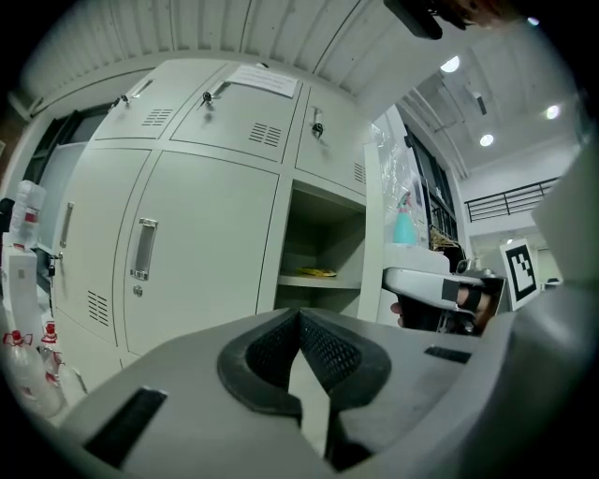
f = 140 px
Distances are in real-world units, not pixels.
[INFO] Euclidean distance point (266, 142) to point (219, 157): 11.1 cm.
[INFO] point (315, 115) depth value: 34.9 cm.
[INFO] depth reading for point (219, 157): 24.1 cm.
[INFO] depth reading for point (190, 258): 20.7 cm.
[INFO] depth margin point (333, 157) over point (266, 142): 6.7 cm.
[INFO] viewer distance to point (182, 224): 20.7 cm.
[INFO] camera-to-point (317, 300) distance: 65.2 cm.
